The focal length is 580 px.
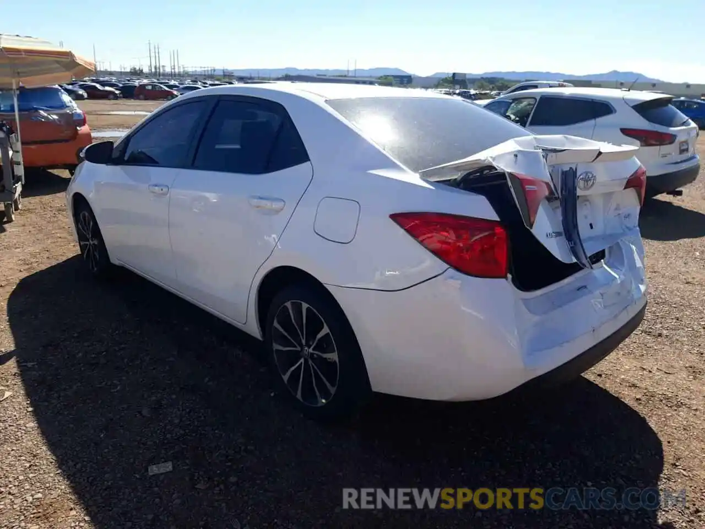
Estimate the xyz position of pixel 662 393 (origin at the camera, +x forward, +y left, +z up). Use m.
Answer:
(3.38, -1.81, -0.76)

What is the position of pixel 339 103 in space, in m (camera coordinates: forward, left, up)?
(3.12, 0.07, 0.87)

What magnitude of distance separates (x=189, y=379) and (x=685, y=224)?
6.92m

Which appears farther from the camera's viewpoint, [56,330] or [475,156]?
[56,330]

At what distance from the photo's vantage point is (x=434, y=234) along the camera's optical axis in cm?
235

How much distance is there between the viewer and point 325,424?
3.00 meters

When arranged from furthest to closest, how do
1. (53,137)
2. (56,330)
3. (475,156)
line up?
1. (53,137)
2. (56,330)
3. (475,156)

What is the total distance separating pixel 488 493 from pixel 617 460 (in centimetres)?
70

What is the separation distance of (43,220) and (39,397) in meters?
4.52

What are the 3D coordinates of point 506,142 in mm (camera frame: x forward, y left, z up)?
(2844, -760, 600)

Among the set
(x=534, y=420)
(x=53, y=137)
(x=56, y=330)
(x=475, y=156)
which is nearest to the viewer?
(x=475, y=156)

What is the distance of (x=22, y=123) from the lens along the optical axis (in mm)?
8609

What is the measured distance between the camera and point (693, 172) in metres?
7.82

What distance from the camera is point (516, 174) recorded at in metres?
2.34

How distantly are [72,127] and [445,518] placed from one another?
880 cm

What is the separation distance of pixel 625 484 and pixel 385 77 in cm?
6412

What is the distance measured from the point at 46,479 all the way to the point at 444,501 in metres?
1.80

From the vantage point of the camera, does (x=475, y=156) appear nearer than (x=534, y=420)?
Yes

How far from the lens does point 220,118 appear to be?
3629mm

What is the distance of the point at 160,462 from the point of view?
275cm

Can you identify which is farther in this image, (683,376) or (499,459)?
(683,376)

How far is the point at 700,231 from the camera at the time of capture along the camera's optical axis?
7.29 m

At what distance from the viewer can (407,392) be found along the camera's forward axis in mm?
2594
